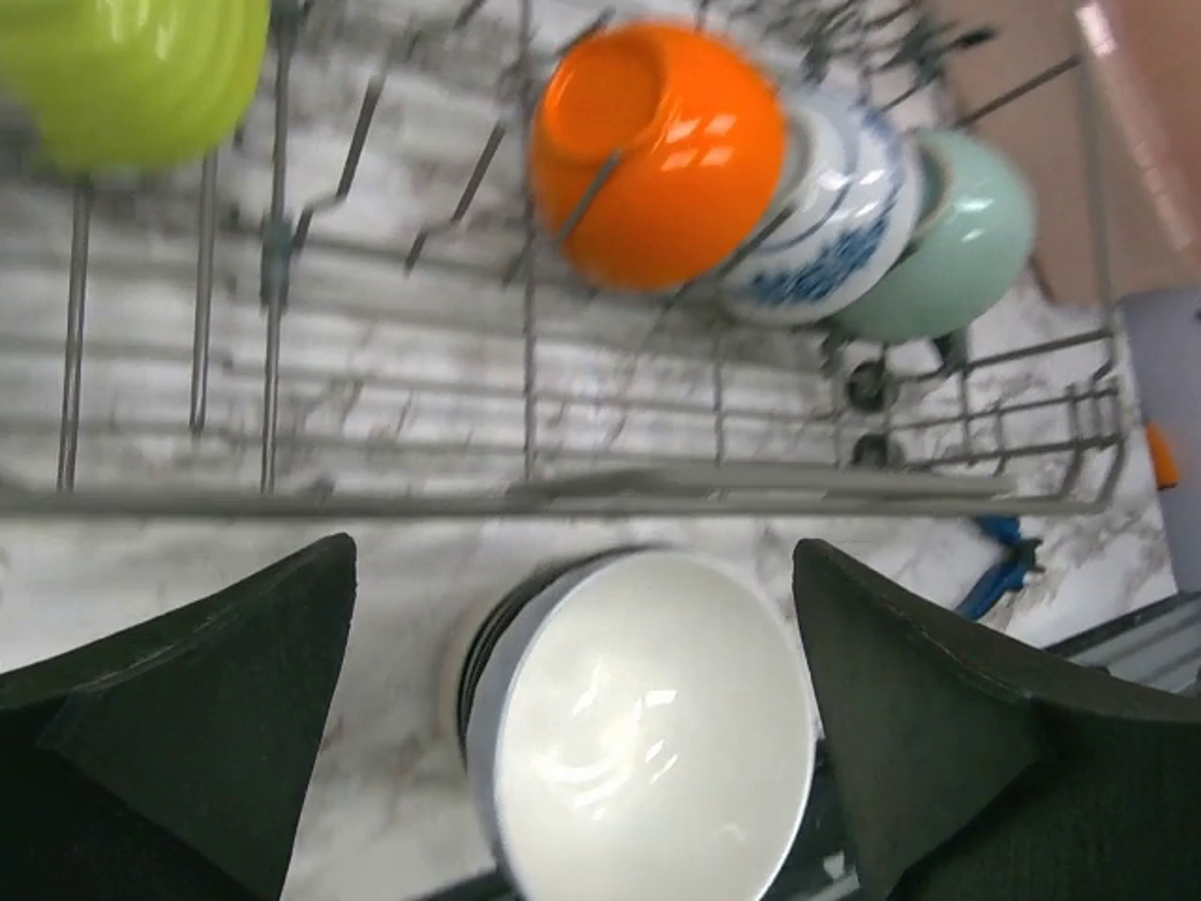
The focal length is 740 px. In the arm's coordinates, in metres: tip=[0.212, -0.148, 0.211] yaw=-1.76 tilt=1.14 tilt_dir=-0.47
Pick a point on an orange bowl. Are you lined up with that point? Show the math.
Orange bowl: pixel (661, 98)
Where the gripper would land if lowered straight down: (357, 578)
Offset right in the picture ~ 0.073 m
Offset up in the picture ~ 0.177 m
Picture right, in the arm's axes = (cos(yaw), sin(yaw)) = (cos(-1.76), sin(-1.76)) = (-0.188, -0.982)
Picture up, in the arm's axes = (-sin(yaw), cos(yaw)) = (0.982, -0.188)
Move = offset right * picture right + offset up * picture up = 0.073 * (-0.188, -0.982) + 0.177 * (0.982, -0.188) = (0.160, -0.105) m
New position = tip + move = (0.212, -0.148) + (0.160, -0.105) = (0.372, -0.253) m
Length of the move = sqrt(0.160**2 + (-0.105)**2) = 0.191 m
Lined up (within 0.02 m)? 0.191 >= 0.02, so no
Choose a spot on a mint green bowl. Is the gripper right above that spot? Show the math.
Mint green bowl: pixel (965, 258)
Where the gripper would land if lowered straight down: (357, 578)
Offset right in the picture ~ 0.257 m
Offset up in the picture ~ 0.157 m
Picture right, in the arm's axes = (cos(yaw), sin(yaw)) = (cos(-1.76), sin(-1.76)) = (-0.188, -0.982)
Picture up, in the arm's axes = (-sin(yaw), cos(yaw)) = (0.982, -0.188)
Move = offset right * picture right + offset up * picture up = 0.257 * (-0.188, -0.982) + 0.157 * (0.982, -0.188) = (0.106, -0.282) m
New position = tip + move = (0.212, -0.148) + (0.106, -0.282) = (0.318, -0.430) m
Length of the move = sqrt(0.106**2 + (-0.282)**2) = 0.301 m
Lined up (within 0.02 m)? 0.301 >= 0.02, so no
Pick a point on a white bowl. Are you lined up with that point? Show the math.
White bowl: pixel (852, 183)
Where the gripper would land if lowered straight down: (357, 578)
Offset right in the picture ~ 0.173 m
Offset up in the picture ~ 0.171 m
Picture right, in the arm's axes = (cos(yaw), sin(yaw)) = (cos(-1.76), sin(-1.76)) = (-0.188, -0.982)
Picture up, in the arm's axes = (-sin(yaw), cos(yaw)) = (0.982, -0.188)
Move = offset right * picture right + offset up * picture up = 0.173 * (-0.188, -0.982) + 0.171 * (0.982, -0.188) = (0.135, -0.202) m
New position = tip + move = (0.212, -0.148) + (0.135, -0.202) = (0.347, -0.350) m
Length of the move = sqrt(0.135**2 + (-0.202)**2) = 0.243 m
Lined up (within 0.02 m)? 0.243 >= 0.02, so no
